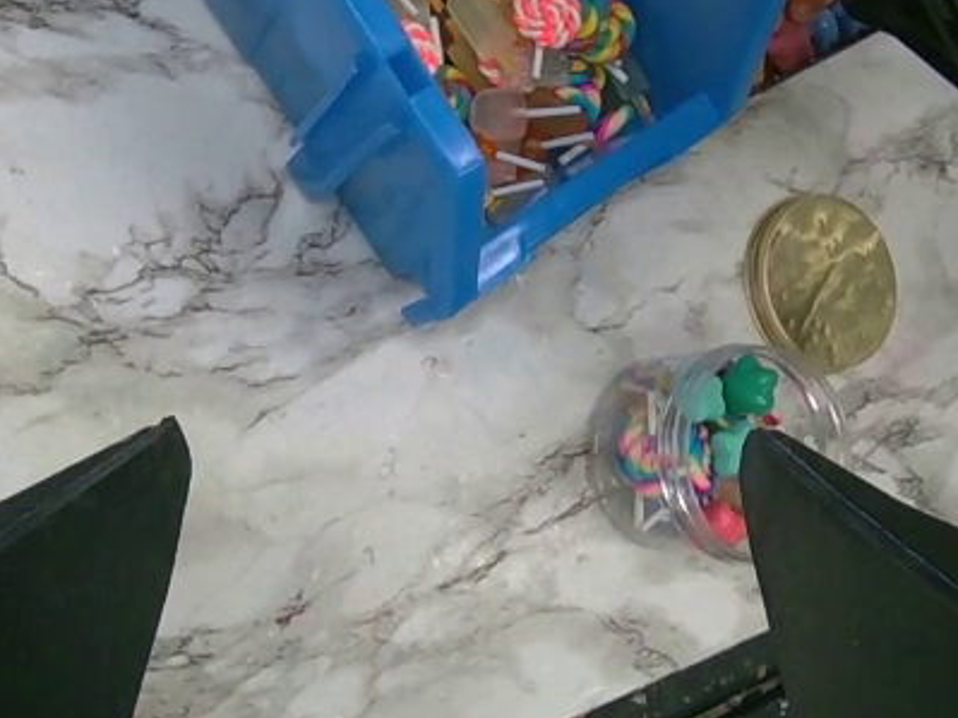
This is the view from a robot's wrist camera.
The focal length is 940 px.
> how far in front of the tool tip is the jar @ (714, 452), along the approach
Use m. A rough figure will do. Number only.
0.11
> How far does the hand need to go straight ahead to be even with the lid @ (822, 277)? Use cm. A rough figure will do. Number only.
22
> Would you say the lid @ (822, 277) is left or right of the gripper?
right
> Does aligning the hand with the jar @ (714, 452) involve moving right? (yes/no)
yes
